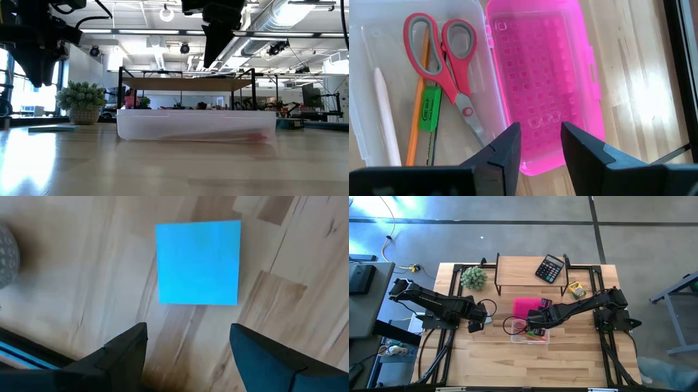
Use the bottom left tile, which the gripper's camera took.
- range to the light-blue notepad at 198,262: 0.172 metres
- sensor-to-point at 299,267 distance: 0.165 metres
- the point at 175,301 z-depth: 0.185 metres
